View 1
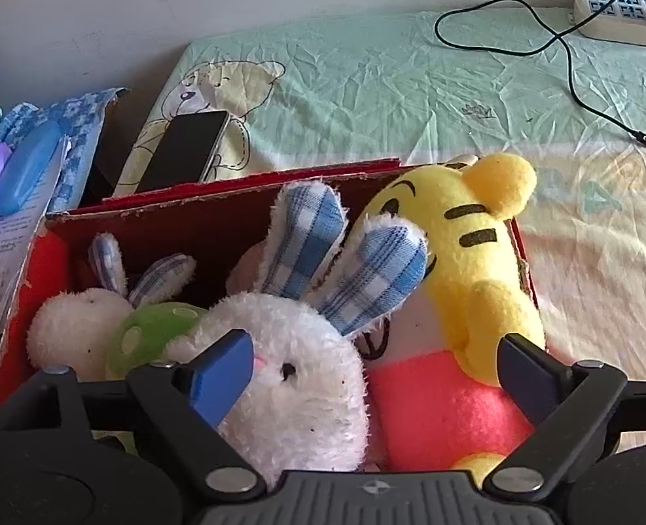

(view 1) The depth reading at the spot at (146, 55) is 671 mm.
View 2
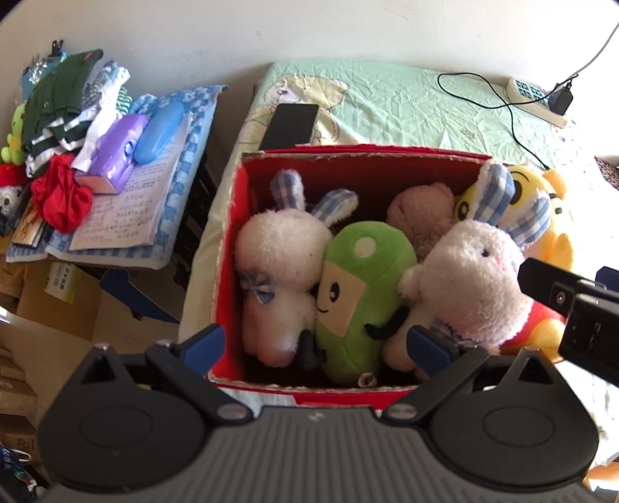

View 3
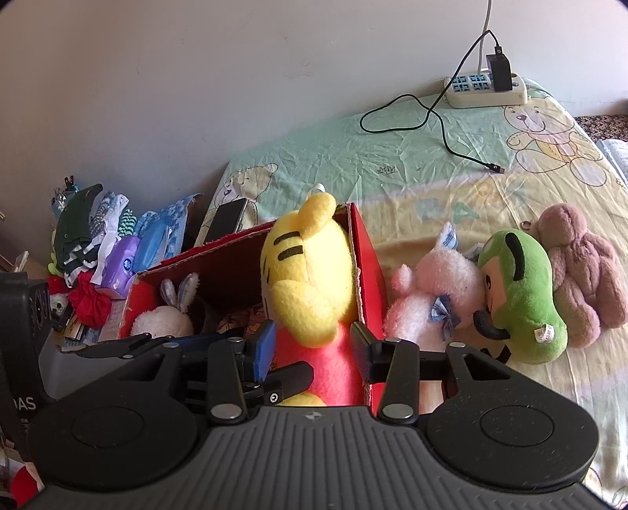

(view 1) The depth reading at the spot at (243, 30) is 622 mm.
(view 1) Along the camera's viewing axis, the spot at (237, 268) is 271 mm out.
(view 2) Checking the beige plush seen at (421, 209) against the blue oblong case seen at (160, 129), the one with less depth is the beige plush.
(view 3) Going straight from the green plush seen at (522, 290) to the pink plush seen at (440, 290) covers 73 mm.
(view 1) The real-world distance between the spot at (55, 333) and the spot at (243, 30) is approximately 528 mm.
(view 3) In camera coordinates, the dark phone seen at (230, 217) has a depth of 522 mm.
